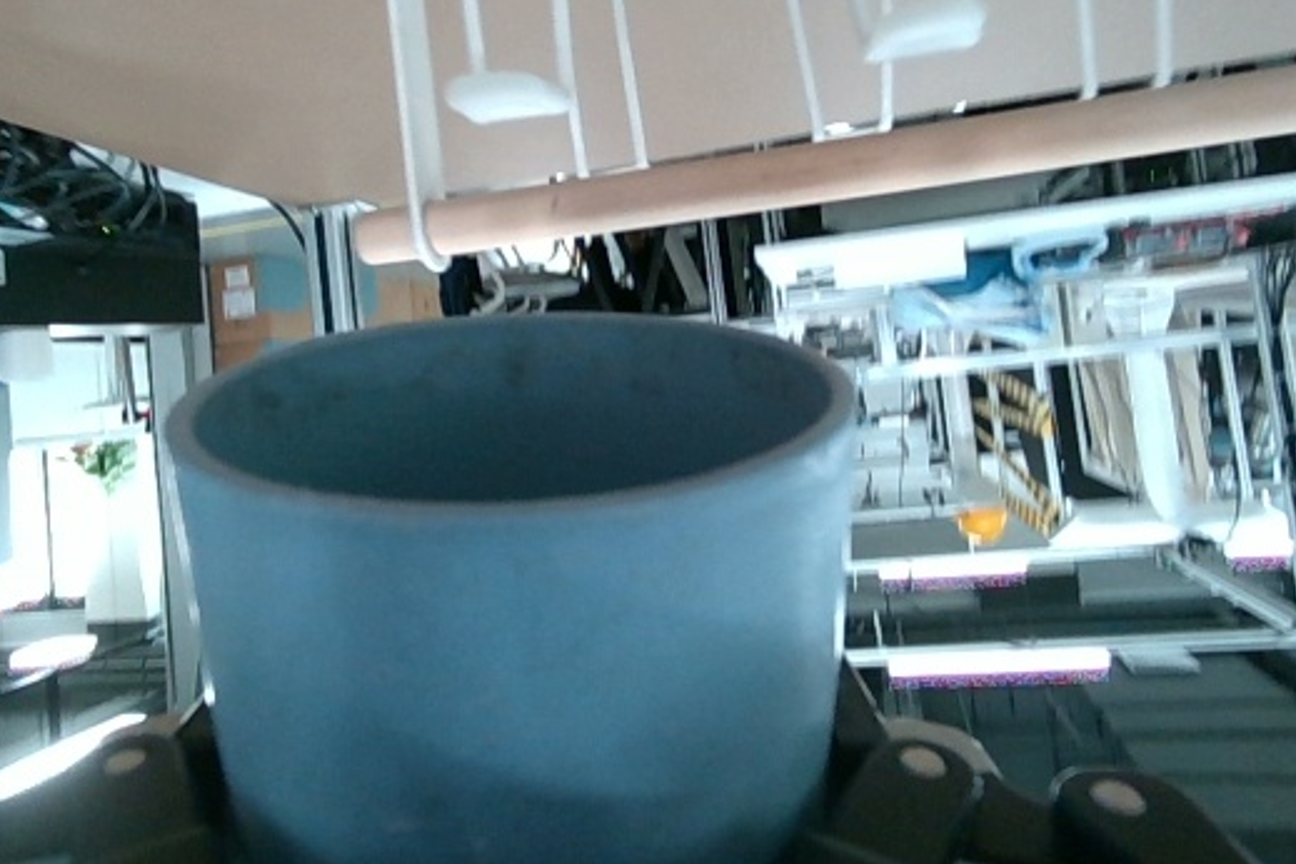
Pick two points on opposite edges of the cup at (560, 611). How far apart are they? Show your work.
Actual span ≈ 6.1 cm
Endpoints: (201, 611), (840, 611)
Span in the image = 840 − 201 = 639 px
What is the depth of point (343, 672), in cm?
8.1
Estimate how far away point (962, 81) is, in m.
0.773
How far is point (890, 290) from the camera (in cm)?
215.1
